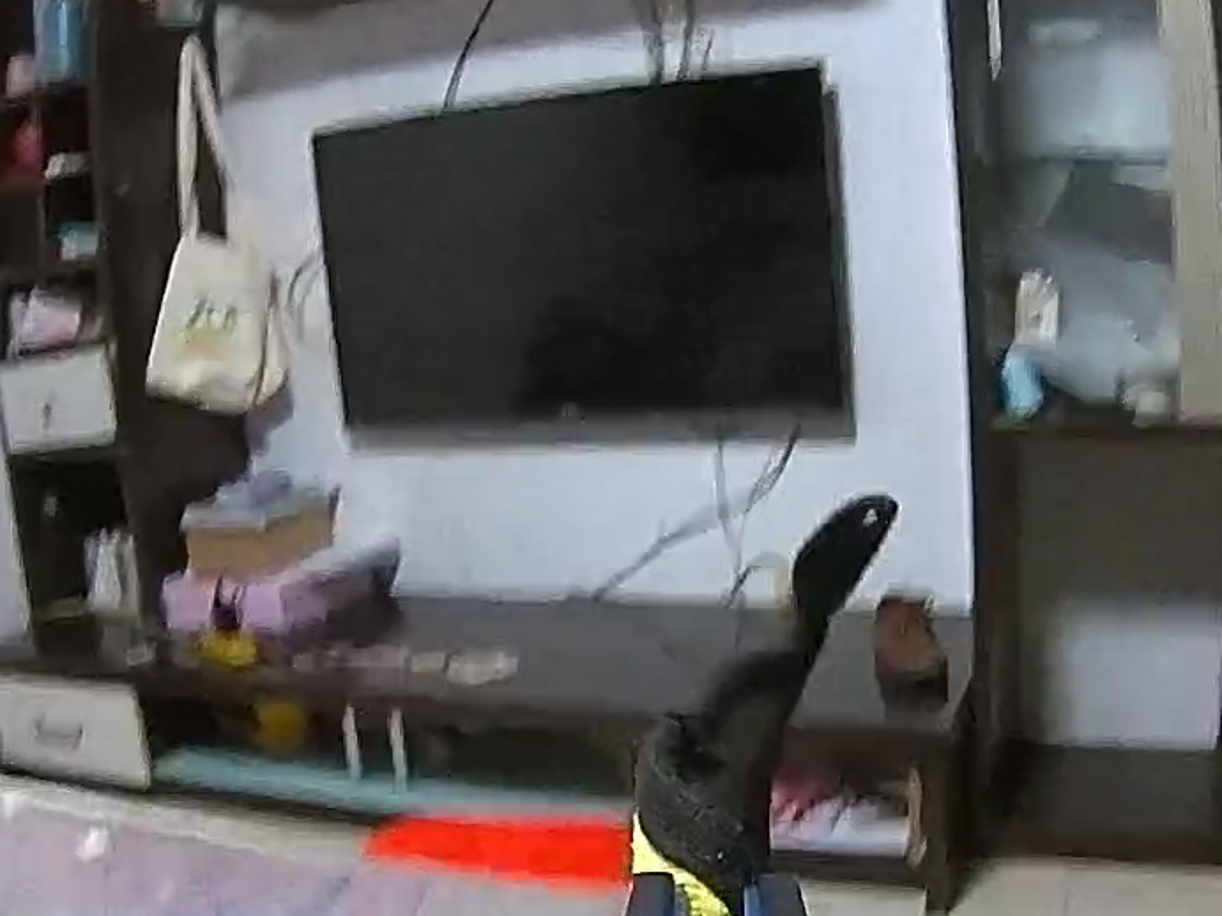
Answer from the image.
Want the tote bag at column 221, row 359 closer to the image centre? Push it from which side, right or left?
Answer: Left
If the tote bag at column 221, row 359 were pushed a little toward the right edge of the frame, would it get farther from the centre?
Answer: No
